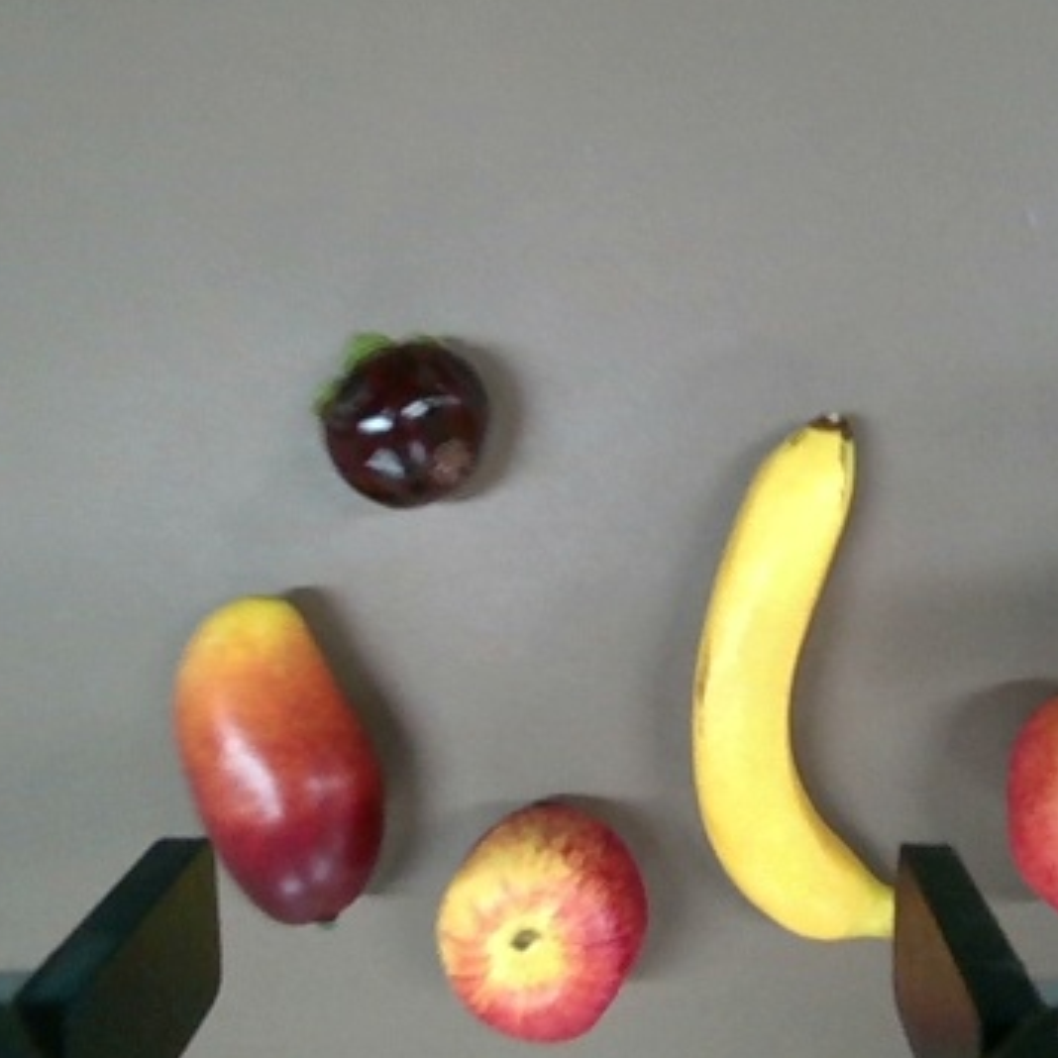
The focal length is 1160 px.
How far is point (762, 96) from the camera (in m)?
0.43
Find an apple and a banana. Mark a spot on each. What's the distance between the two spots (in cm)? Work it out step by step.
Apple: pixel (542, 919), depth ≈ 38.1 cm
Banana: pixel (774, 682), depth ≈ 39.5 cm
Difference across the image ≈ 11.0 cm
Depth difference = 39.5 - 38.1 = 1.4 cm
Straight-line distance = sqrt(difference across the image^2 + depth difference^2) = sqrt(11.0^2 + 1.4^2) = 11.1 cm
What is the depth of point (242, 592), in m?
0.46
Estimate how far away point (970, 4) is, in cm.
41.3
